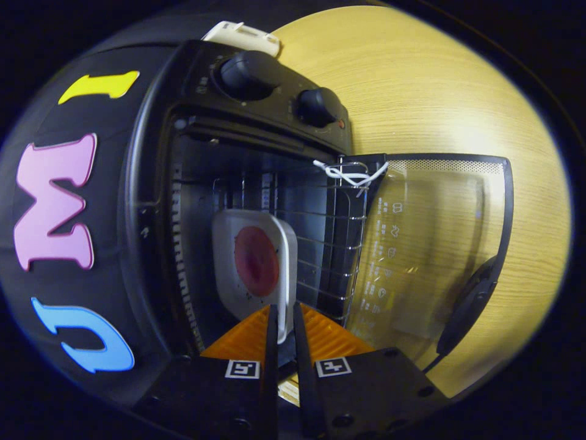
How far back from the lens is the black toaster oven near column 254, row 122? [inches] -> Depth: 3.9 in.
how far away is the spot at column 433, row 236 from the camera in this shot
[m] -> I'd say 0.151 m.
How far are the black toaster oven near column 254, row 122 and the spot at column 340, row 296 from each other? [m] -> About 0.188 m.
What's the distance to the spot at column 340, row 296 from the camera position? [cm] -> Looks like 18.6 cm.
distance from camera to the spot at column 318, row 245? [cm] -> About 21.6 cm.
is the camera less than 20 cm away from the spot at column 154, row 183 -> Yep.
